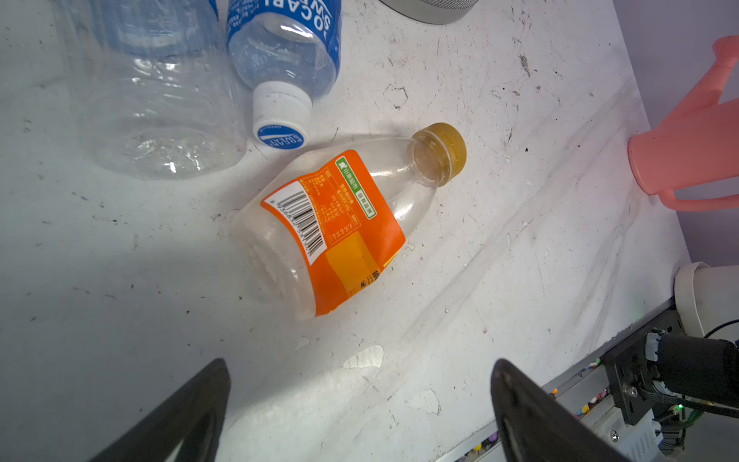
lateral and vertical gripper move to the orange-label bottle at pixel 340,223 (metres; count right and up as positive): (-0.012, +0.020)
end effector to the orange-label bottle at pixel 340,223 axial (metres): 0.078
